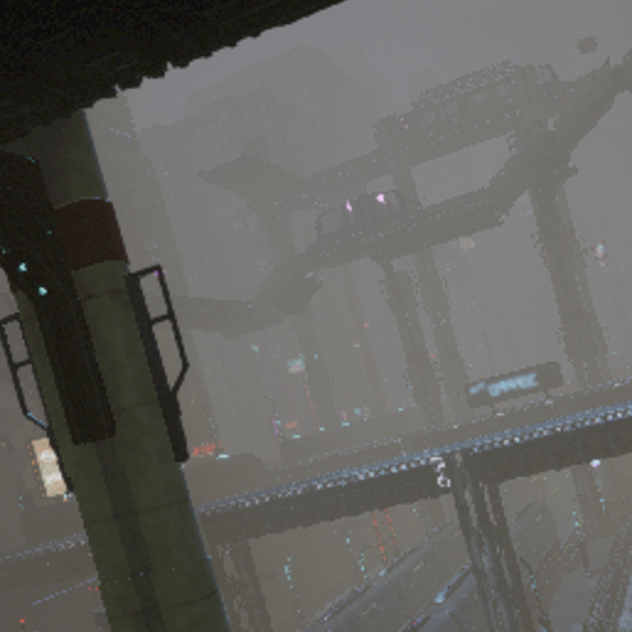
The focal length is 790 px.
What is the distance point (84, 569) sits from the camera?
42.5 metres

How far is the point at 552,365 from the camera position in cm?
5804

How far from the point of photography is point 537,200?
213ft

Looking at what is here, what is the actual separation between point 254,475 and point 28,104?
57.9 metres

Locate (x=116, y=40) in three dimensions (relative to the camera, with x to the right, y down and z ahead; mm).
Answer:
(-2501, -3599, 12120)

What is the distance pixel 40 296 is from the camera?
1470 centimetres

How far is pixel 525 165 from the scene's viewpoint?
66367 mm

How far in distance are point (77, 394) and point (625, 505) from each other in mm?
62902

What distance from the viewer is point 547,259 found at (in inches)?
2772

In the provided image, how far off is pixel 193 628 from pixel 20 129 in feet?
28.5

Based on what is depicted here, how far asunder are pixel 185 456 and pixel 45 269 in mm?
3864

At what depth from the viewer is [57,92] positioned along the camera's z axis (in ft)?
43.6

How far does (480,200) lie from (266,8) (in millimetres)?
57913

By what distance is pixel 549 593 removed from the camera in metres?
51.0

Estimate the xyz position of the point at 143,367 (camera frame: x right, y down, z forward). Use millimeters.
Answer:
(-2866, 1013, 14787)

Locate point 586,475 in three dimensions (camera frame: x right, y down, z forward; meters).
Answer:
(21.65, 12.78, 59.22)

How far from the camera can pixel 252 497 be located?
122ft
